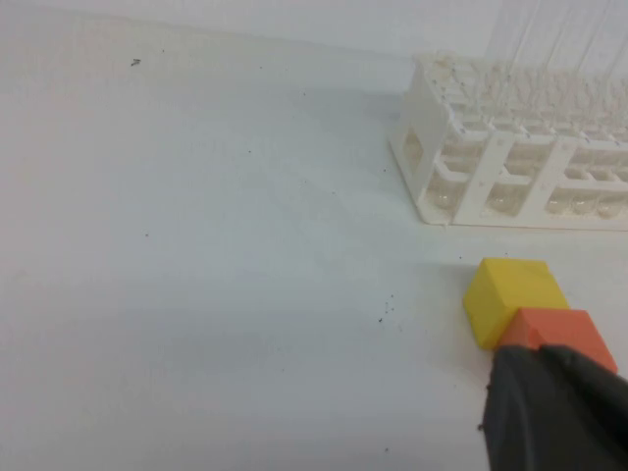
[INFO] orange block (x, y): <555, 329>
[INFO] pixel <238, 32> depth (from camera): 60 centimetres.
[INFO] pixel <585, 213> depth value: 39 centimetres.
